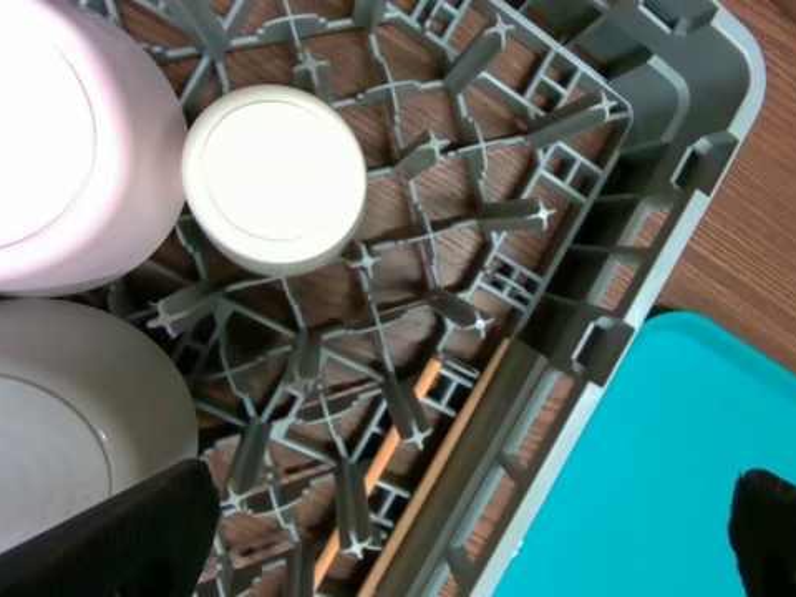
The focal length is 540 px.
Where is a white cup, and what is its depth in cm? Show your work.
Location: (272, 179)
Edge pixels: (183, 180), (367, 180)
Size in the image = 367 - 183 = 184 px
Actual size ~ 5.6 cm
Depth = focal length * actual size / size in the image = 540 * 5.6 / 184 = 16.4 cm
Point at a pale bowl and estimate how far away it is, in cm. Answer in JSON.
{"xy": [37, 141], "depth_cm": 17.1}
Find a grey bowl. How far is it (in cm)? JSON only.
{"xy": [43, 425], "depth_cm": 18.1}
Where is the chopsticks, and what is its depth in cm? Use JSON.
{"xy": [456, 435], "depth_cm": 30.0}
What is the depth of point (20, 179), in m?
0.172
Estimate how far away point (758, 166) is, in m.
0.360
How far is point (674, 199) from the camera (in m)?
0.250
